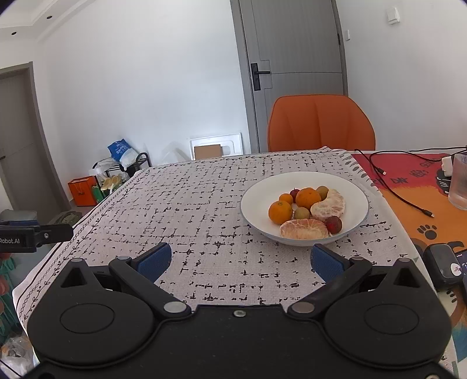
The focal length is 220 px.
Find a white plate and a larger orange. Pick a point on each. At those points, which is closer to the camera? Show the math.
White plate: at (258, 198), depth ≈ 38.3 cm
Larger orange: at (307, 196), depth ≈ 33.8 cm
Compare the depths: 33.8 < 38.3
Answer: larger orange
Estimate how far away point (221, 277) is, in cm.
26.3
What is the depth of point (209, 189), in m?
0.48
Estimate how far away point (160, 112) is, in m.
1.80
